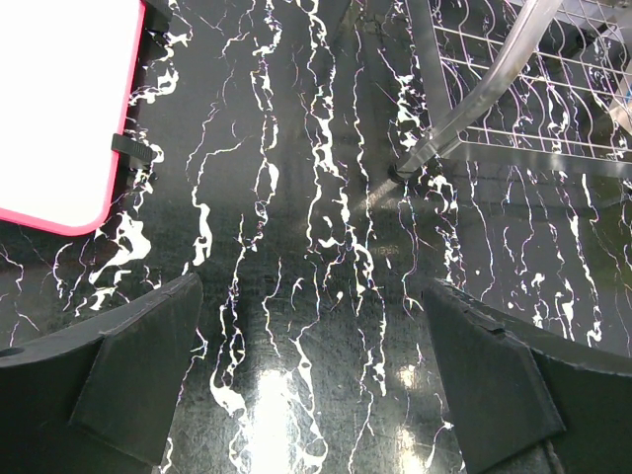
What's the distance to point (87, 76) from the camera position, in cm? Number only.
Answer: 27.3
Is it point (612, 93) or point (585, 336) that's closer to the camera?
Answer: point (585, 336)
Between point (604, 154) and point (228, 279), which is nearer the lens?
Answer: point (228, 279)
